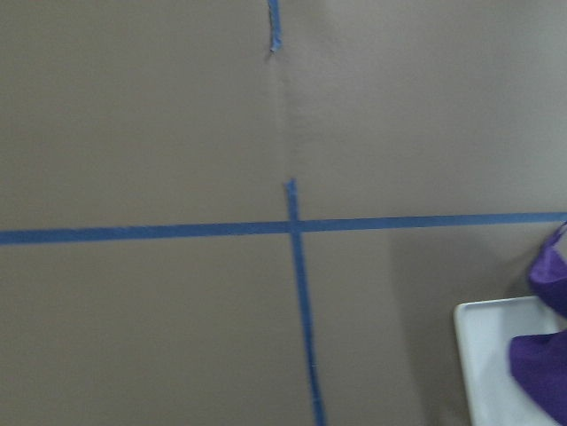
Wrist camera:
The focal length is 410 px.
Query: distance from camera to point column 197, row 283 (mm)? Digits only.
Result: 315
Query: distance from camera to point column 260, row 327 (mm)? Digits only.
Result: 324
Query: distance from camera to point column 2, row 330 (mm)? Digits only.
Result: 273
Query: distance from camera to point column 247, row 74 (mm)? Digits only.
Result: 355
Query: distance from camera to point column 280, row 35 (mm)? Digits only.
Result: 371
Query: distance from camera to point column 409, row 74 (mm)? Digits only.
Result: 407
